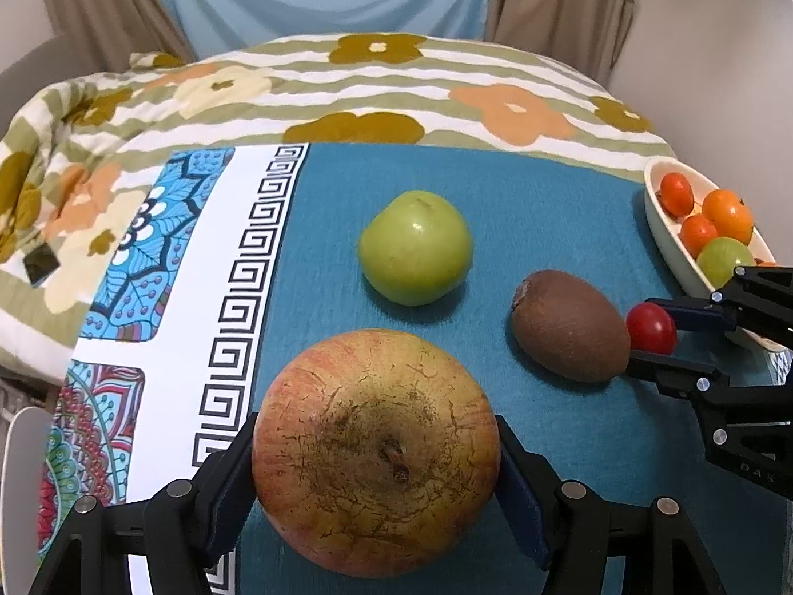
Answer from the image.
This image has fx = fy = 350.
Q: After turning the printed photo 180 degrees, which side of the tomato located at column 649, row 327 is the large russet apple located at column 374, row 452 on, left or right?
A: right
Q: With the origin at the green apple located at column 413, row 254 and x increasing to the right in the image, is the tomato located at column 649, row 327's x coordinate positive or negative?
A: positive
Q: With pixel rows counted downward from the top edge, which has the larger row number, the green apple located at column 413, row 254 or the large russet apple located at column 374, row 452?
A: the large russet apple
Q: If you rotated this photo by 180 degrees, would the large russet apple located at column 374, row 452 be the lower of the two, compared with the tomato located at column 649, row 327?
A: no
